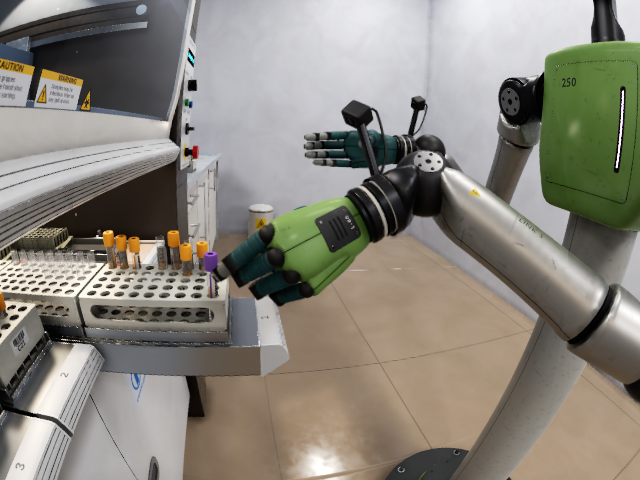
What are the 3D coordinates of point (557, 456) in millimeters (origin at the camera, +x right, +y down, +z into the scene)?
(1036, 944, 866)

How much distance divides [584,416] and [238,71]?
3.895m

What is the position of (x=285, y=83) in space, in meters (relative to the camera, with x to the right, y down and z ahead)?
(-0.360, -1.635, 3.011)

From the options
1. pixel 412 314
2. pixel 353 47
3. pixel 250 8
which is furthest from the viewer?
pixel 353 47

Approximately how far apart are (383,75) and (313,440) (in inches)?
137.21

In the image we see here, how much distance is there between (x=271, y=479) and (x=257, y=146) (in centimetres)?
296.5

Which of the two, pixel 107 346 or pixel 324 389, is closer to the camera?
pixel 107 346

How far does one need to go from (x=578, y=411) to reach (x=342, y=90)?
345.5 centimetres

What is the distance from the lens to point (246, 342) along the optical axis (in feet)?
1.240

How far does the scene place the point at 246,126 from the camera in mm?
3072

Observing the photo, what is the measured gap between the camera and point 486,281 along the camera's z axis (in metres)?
2.545

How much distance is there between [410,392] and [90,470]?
54.64 inches

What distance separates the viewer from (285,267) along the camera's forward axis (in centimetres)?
26.3

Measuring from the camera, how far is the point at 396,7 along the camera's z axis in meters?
2.941

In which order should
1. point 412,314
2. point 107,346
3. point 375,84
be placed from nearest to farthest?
point 107,346
point 412,314
point 375,84

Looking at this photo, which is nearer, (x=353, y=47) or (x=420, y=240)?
(x=353, y=47)

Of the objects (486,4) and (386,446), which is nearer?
(386,446)

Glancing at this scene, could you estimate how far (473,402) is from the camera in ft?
4.153

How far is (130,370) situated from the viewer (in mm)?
344

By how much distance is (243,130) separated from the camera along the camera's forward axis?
3078 millimetres

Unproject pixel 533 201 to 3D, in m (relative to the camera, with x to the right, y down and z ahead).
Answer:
(1.626, -0.293, 2.014)

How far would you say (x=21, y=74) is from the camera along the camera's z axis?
15.0cm

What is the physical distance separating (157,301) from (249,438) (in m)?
1.002
